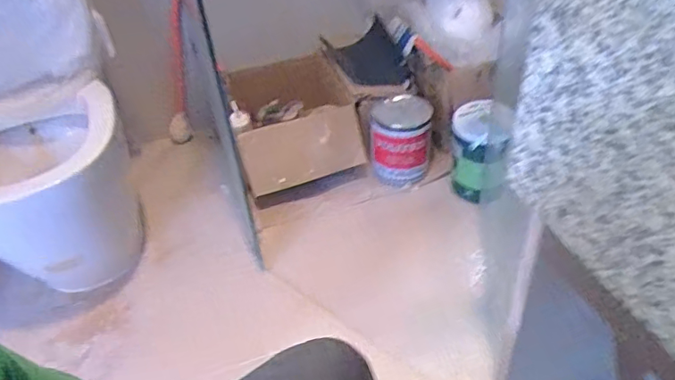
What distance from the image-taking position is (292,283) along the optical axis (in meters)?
1.310

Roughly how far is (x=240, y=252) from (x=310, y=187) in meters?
0.254

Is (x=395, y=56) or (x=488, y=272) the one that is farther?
(x=395, y=56)

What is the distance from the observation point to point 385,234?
4.617ft

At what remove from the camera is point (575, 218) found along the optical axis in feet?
1.391

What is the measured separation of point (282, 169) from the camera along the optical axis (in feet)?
4.728

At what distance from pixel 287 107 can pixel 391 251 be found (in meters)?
0.634

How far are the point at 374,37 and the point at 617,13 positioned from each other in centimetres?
121.3

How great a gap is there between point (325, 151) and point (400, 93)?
271mm

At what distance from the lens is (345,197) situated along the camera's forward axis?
1.482 m

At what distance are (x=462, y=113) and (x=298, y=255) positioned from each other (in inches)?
21.52

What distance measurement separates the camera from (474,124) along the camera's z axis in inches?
53.19

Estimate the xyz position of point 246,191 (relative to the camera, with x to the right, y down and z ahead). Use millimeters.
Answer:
(-249, 4, 1485)

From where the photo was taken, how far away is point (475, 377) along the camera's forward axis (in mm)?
1035

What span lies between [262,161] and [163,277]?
386 mm

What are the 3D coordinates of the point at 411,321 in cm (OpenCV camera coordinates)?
(16.3, 29.2, 119.9)

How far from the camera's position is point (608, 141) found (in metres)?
0.367

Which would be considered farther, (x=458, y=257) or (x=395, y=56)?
(x=395, y=56)

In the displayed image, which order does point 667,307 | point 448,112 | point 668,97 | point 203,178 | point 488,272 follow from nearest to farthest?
point 668,97 < point 667,307 < point 488,272 < point 448,112 < point 203,178

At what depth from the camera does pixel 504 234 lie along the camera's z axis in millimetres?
1274

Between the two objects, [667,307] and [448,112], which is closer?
[667,307]

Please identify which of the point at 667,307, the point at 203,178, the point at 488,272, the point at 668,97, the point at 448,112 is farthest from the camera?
the point at 203,178

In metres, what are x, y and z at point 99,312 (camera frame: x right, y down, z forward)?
(-0.558, 0.288, 1.267)
